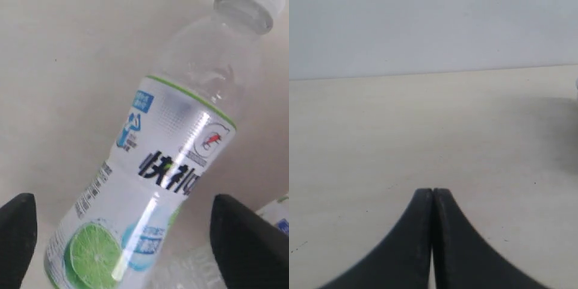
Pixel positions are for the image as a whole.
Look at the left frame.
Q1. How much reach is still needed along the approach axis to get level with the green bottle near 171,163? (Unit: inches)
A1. 2.3 inches.

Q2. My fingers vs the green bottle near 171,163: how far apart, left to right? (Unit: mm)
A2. 28 millimetres to the right.

